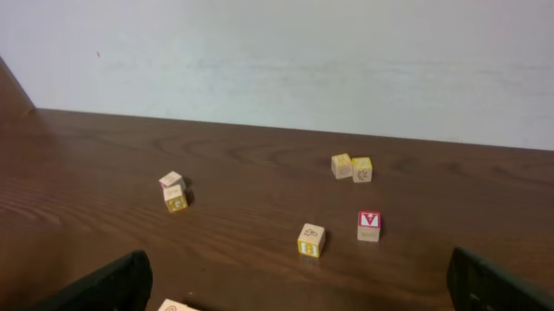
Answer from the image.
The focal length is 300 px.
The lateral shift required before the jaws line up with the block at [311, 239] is 22 mm right.
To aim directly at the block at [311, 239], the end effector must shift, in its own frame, down.
